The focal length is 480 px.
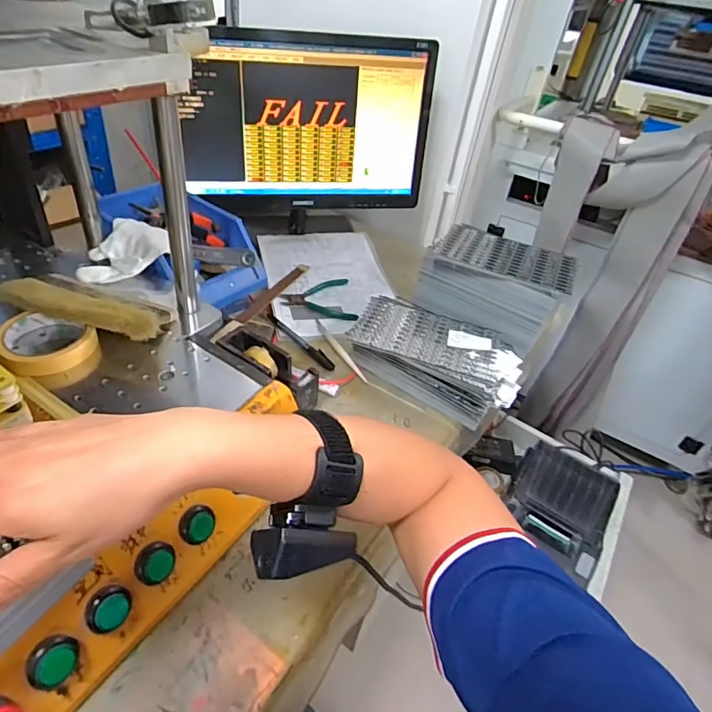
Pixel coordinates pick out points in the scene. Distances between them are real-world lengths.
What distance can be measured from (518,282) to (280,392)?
14.38 inches

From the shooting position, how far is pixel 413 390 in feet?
2.13

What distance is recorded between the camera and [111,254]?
626 mm

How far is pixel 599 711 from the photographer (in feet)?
0.78

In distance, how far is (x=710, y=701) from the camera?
45.95 inches

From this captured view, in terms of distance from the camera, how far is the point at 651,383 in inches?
57.88

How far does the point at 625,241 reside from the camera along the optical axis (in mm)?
1023

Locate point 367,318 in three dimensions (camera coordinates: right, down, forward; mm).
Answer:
(16, -55, 683)

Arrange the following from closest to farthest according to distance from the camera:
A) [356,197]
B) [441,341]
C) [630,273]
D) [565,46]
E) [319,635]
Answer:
[319,635] → [441,341] → [356,197] → [630,273] → [565,46]

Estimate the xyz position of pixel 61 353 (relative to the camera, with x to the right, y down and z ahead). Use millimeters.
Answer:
(-305, -3, 481)

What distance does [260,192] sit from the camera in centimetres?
83.6

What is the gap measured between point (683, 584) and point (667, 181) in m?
1.03

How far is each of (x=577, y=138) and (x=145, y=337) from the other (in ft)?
2.96

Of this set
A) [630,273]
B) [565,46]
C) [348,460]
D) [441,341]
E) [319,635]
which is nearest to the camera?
[348,460]

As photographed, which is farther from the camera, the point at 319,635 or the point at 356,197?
the point at 356,197

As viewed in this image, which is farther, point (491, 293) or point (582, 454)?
point (582, 454)

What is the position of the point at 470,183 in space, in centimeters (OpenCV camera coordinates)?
(26.4, -40.1, 110.4)

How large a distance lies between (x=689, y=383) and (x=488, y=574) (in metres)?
1.36

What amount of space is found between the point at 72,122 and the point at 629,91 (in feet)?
6.45

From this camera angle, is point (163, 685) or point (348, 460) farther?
point (163, 685)

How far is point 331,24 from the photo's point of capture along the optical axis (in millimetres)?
929

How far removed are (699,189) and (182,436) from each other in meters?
1.05

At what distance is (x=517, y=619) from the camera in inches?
10.68
